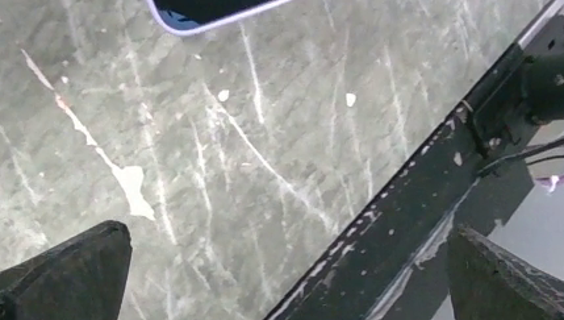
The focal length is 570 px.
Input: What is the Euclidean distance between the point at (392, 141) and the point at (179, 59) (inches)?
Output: 7.4 inches
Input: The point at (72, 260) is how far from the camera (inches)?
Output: 4.6 inches
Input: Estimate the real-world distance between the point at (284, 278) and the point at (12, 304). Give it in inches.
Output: 12.0 inches
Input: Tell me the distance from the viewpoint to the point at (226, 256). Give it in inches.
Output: 14.3 inches
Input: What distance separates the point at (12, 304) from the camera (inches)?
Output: 3.7 inches
